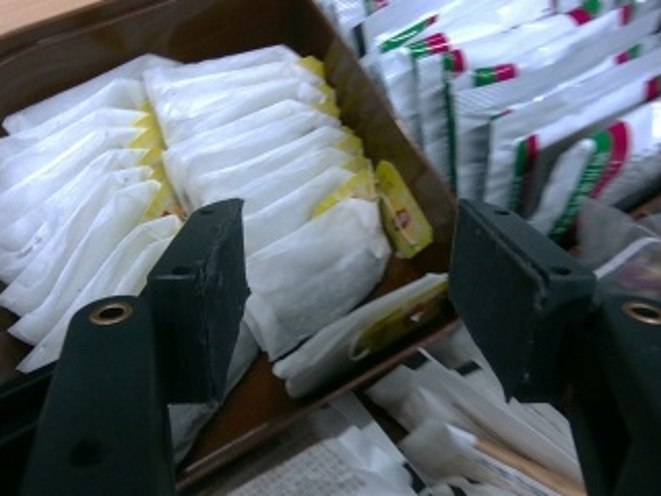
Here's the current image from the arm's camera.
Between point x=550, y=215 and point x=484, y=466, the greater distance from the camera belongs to point x=550, y=215.
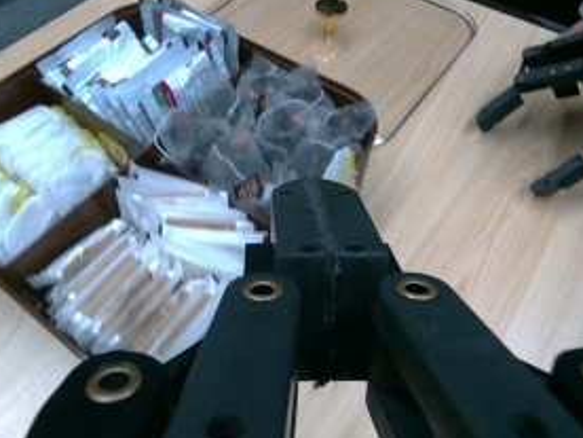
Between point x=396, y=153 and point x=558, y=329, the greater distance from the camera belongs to point x=396, y=153.
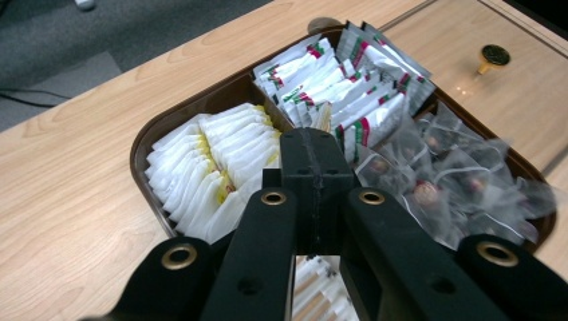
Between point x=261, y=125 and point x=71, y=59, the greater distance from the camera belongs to point x=71, y=59.
